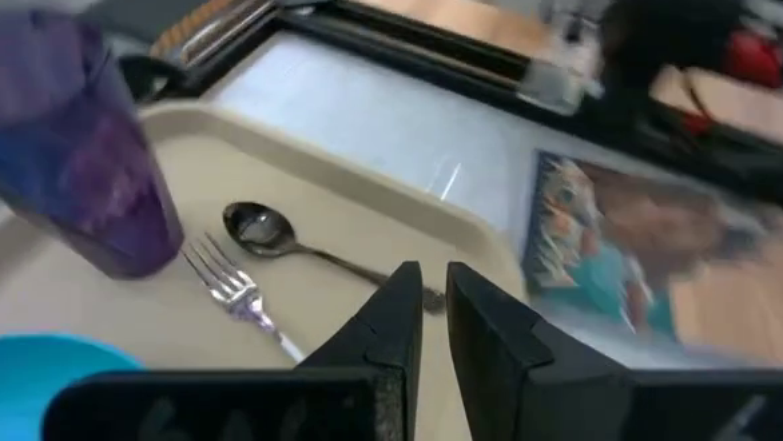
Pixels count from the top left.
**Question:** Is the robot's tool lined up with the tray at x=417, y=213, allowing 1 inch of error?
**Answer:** no

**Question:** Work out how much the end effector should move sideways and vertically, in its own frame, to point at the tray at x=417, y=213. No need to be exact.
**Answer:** right 1 centimeter, then down 7 centimeters

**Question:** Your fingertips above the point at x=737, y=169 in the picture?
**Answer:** no

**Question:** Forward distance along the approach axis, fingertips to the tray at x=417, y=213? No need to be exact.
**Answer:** 22 centimeters

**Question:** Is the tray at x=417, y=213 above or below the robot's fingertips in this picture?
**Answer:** above

